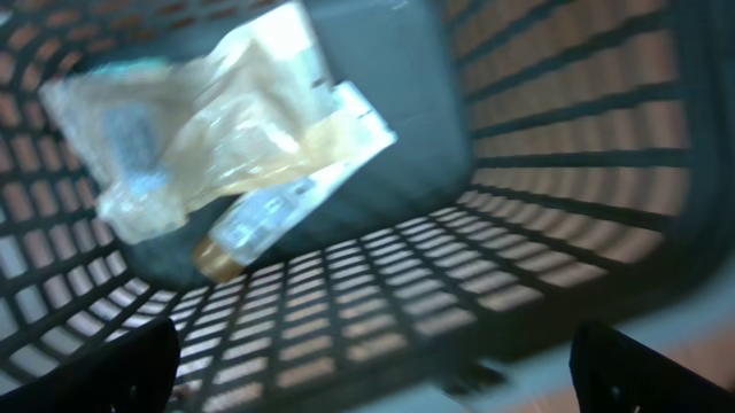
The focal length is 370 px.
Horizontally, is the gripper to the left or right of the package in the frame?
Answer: Right.
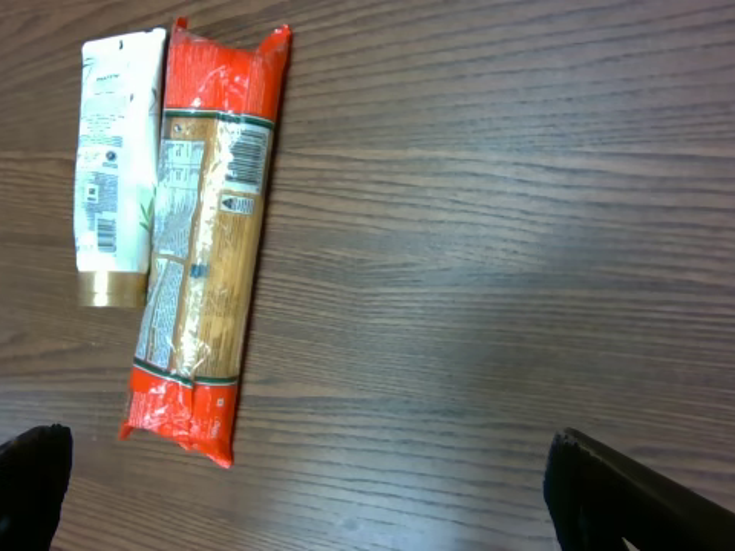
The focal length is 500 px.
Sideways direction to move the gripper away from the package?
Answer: Right.
